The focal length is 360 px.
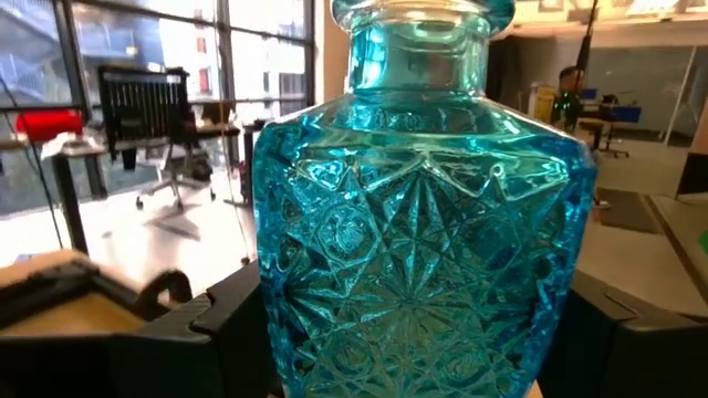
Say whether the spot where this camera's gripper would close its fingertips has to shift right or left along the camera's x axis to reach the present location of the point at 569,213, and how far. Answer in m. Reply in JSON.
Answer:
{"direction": "right", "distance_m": 0.029}

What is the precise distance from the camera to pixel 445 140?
0.229 feet

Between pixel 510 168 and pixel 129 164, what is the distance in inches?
126.40

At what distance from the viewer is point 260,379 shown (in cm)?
8.4

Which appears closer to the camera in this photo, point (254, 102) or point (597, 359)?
point (597, 359)

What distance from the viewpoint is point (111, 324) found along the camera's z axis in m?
0.429

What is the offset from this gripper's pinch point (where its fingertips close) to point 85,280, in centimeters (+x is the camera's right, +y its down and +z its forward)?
(-39.2, 9.2, 38.1)

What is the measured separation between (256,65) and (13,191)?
8.981 ft

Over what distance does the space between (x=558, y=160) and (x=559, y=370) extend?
4.7 centimetres

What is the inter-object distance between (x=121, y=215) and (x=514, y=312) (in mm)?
3723

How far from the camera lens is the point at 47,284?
0.477m

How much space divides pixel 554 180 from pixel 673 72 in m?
5.682

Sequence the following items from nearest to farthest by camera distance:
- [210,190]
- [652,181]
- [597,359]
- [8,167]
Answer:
[597,359], [8,167], [210,190], [652,181]

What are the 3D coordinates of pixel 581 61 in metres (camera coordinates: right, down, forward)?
(2.267, -1.441, 3.697)

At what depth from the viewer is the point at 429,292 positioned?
2.81 inches

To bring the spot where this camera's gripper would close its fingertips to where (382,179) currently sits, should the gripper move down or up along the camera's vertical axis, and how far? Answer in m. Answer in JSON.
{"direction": "up", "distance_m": 0.022}

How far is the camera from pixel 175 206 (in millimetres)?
3365

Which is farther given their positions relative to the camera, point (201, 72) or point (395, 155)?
point (201, 72)

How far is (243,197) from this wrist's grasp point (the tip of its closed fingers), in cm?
349.0

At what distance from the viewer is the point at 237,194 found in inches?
138.83

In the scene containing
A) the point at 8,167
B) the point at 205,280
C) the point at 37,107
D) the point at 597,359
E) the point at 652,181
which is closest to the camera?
the point at 597,359

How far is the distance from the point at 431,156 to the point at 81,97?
3.972 meters

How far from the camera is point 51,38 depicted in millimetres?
2839

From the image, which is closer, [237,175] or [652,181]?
[237,175]

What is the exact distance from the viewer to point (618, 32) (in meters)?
4.366

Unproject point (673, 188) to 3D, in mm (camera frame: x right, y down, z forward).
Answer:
(3667, -139, 4208)

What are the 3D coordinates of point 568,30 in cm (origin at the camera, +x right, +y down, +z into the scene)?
(228.7, -189.3, 397.0)
